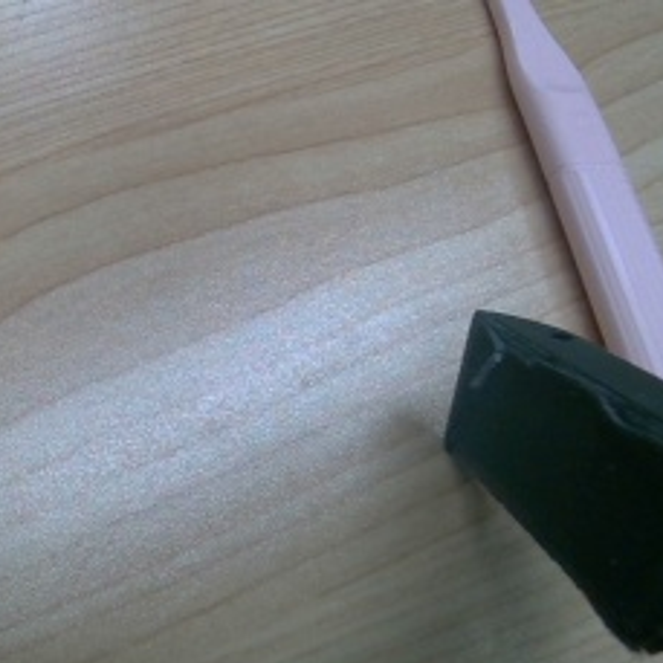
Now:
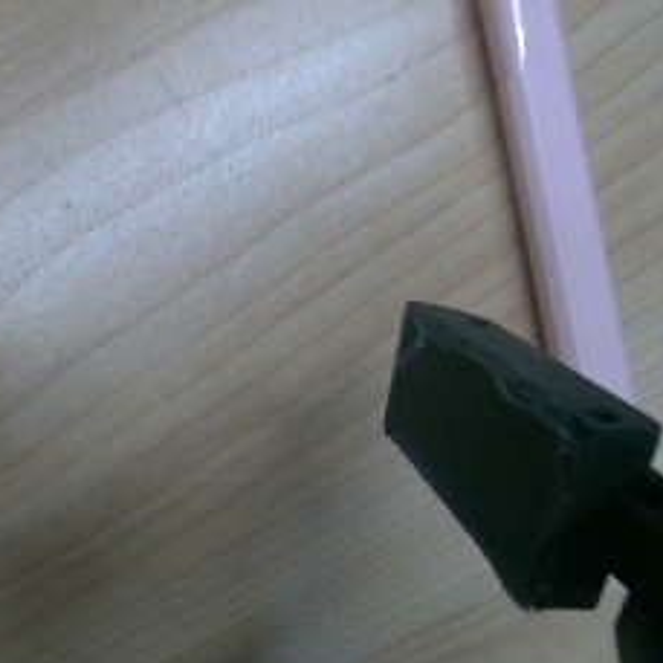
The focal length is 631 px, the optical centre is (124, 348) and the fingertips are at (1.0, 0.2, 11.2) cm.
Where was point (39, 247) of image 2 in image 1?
[48, 273]
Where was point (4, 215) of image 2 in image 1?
[17, 240]
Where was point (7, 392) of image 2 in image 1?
out of view
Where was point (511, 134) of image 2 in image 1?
[571, 231]
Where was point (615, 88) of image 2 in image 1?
out of view
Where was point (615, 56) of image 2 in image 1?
out of view
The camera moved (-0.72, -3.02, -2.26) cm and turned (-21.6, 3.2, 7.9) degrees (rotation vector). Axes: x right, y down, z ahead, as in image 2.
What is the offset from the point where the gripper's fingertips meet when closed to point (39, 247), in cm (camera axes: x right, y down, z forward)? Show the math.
Same point in image 1: (48, 273)
Lens distortion: small
Without the rotation = (48, 273) rotated by (21.6, -3.2, -7.9) degrees = (-29, 22)
Parallax in y = 22 − 247 = -225 px
Pixels from centre = 22 − 348 = -326 px
Depth = (focal length × move down − pixels from centre × move ahead) ÷ parallax = (631 × (-3.02) − (-326) × (-2.26)) ÷ (-225) = (-1905.62 − 736.76) ÷ (-225) = -2642.38 ÷ (-225) = 11.7 cm
Right of the camera = (x − centre x) × depth ÷ focal length = (39 − 124) × 11.7 ÷ 631 = -1.6 cm
Down from the camera = (y − centre y) × depth ÷ focal length = (247 − 348) × 11.7 ÷ 631 = -1.9 cm
From the fingertips = (right, down, depth) − fingertips = (-1.6, -1.9, 11.7) − (1.0, 0.2, 11.2) = (-2.6, -2.1, 0.5) cm
Between the fingers? maybe
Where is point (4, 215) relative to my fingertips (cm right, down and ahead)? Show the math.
Same point in image 1: (17, 240)
Lens distortion: small
Without the rotation = (17, 240) rotated by (21.6, -3.2, -7.9) degrees = (-73, -16)
Parallax in y = -16 − 215 = -231 px
Pixels from centre = -16 − 348 = -364 px
Depth = (focal length × move down − pixels from centre × move ahead) ÷ parallax = (631 × (-3.02) − (-364) × (-2.26)) ÷ (-231) = (-1905.62 − 822.64) ÷ (-231) = -2728.26 ÷ (-231) = 11.8 cm
Right of the camera = (x − centre x) × depth ÷ focal length = (4 − 124) × 11.8 ÷ 631 = -2.2 cm
Down from the camera = (y − centre y) × depth ÷ focal length = (215 − 348) × 11.8 ÷ 631 = -2.5 cm
From the fingertips = (right, down, depth) − fingertips = (-2.2, -2.5, 11.8) − (1.0, 0.2, 11.2) = (-3.2, -2.7, 0.6) cm
Between the fingers? no
